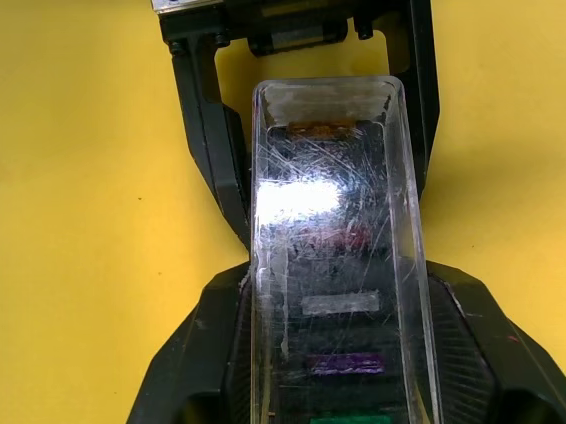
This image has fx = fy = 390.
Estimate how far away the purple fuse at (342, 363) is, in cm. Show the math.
True size: about 1.6 cm
Endpoints: (308, 365), (383, 362)
Size in the image = sqrt((383 - 308)^2 + (365 - 362)^2) = 75 px
Distance from the camera = focal length * true size / size in the image = 390 * 1.6 / 75 = 8.3 cm
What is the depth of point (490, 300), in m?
0.073
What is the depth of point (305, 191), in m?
0.096
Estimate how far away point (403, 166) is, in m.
0.095
